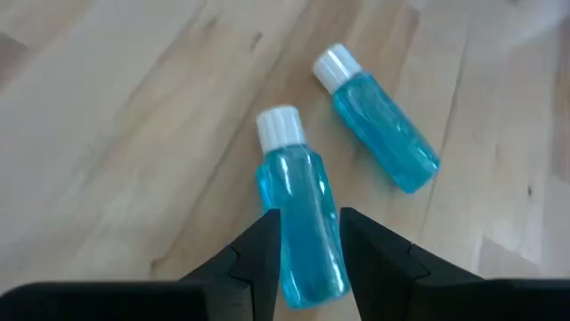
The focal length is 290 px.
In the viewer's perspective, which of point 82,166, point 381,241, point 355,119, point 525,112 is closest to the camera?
point 381,241

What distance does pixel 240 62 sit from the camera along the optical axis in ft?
0.540

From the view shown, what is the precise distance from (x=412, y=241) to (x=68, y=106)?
0.190 m

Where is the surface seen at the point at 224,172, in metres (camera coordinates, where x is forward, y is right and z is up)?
(0.145, -0.031, -0.005)

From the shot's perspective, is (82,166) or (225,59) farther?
(225,59)

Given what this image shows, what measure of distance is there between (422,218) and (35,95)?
20.9 centimetres

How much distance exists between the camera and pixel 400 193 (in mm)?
171

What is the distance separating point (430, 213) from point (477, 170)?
0.177ft

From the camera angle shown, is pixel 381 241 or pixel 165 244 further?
pixel 165 244

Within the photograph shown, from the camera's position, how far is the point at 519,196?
199 mm

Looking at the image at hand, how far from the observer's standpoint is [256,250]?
0.232 ft

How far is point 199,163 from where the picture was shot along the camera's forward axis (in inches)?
5.61

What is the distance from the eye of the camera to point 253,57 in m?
0.168

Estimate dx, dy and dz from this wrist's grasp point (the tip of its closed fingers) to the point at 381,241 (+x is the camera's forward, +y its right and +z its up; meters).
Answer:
(-0.033, 0.015, -0.002)

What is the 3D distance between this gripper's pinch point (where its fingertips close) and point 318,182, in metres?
0.028

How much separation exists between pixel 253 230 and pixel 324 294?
59mm

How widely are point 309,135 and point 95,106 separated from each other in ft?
0.355

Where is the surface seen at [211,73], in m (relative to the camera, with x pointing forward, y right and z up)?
(0.158, -0.041, 0.049)

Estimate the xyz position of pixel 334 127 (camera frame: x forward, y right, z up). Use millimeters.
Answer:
(171, 28, 21)

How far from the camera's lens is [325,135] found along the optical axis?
0.550 feet

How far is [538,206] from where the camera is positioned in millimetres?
202

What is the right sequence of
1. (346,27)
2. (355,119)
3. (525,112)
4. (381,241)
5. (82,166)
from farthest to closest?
(525,112), (346,27), (355,119), (82,166), (381,241)

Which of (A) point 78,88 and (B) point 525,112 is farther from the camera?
(B) point 525,112

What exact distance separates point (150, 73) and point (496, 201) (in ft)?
0.746

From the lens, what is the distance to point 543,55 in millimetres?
255

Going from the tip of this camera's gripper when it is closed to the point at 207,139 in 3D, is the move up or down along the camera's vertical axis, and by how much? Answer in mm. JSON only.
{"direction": "up", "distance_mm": 31}

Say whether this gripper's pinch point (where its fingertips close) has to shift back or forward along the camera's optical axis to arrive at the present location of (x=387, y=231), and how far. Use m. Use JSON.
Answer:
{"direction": "back", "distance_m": 0.026}
